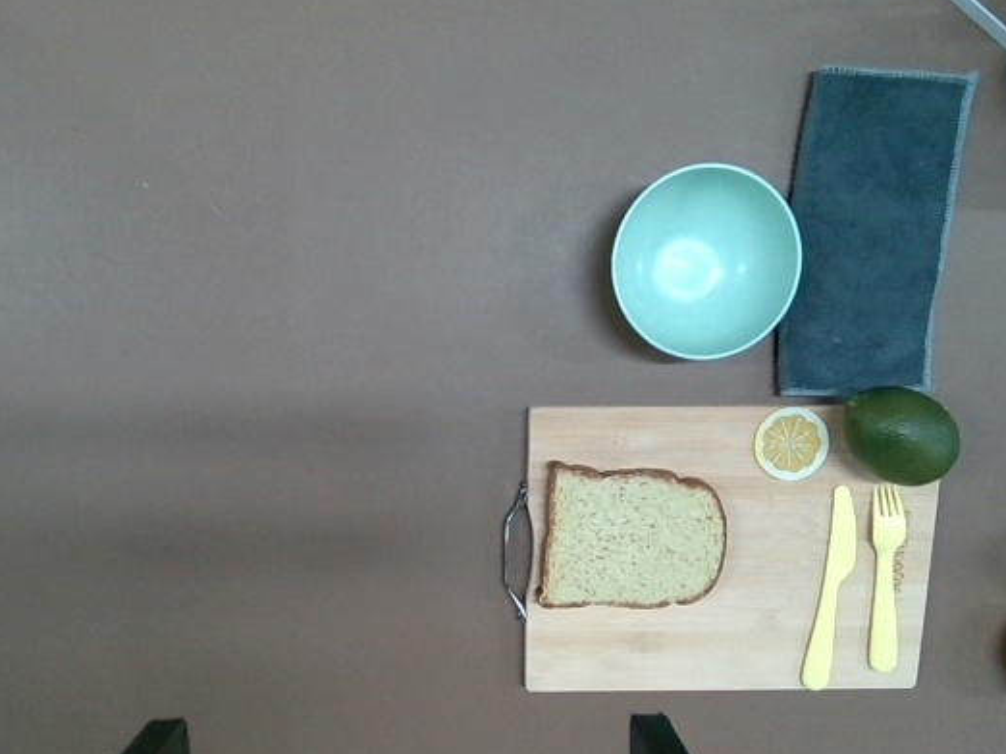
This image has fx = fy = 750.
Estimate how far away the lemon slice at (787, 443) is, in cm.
59.0
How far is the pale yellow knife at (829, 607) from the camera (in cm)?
62.8
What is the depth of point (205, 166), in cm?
55.3
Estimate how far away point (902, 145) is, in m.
0.550
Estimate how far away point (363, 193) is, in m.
0.558
